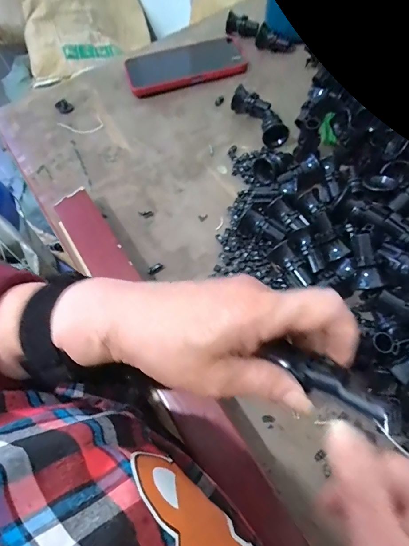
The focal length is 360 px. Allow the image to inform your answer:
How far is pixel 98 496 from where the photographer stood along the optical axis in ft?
0.511

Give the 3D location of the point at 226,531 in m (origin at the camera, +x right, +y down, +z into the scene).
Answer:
(0.012, 0.141, 0.195)

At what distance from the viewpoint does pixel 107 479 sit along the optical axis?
16.5 centimetres

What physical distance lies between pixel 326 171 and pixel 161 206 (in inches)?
7.23

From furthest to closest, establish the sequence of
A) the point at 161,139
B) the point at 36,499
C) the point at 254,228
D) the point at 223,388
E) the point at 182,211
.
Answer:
the point at 161,139 → the point at 182,211 → the point at 254,228 → the point at 223,388 → the point at 36,499

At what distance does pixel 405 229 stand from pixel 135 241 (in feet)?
0.847

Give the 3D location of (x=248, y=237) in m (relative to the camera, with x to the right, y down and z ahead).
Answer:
(0.045, -0.037, 0.369)

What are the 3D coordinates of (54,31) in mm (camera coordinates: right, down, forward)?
(-530, -852, 1254)

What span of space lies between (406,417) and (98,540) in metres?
0.248

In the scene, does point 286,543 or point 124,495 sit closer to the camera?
point 124,495

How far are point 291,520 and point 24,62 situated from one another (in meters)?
1.622

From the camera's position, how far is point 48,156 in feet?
1.467

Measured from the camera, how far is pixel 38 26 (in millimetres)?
1218

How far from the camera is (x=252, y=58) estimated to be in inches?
20.51

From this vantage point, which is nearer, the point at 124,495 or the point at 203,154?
the point at 124,495

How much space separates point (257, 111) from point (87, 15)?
139.9 centimetres

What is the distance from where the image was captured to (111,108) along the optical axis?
489 mm

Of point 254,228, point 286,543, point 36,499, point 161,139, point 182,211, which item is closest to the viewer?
point 36,499

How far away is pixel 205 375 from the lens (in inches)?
7.21

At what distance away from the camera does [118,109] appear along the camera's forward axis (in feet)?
1.593

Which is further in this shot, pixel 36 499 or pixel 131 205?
pixel 131 205

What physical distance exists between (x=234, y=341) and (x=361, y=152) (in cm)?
30.1

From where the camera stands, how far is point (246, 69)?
1.656 feet
